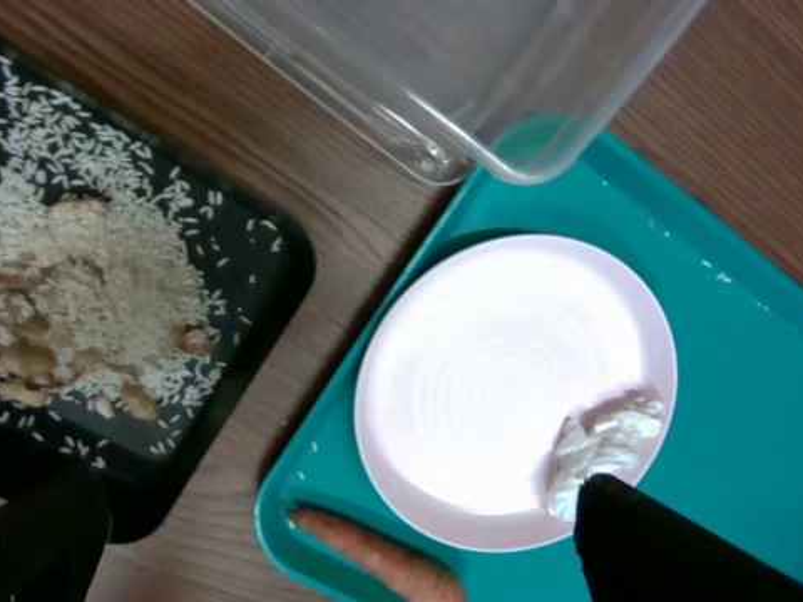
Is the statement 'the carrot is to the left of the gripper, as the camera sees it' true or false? False.
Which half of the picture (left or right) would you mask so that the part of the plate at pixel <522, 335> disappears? Right.
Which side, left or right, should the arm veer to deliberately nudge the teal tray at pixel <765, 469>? Right.
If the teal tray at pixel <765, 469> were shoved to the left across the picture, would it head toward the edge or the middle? The middle.
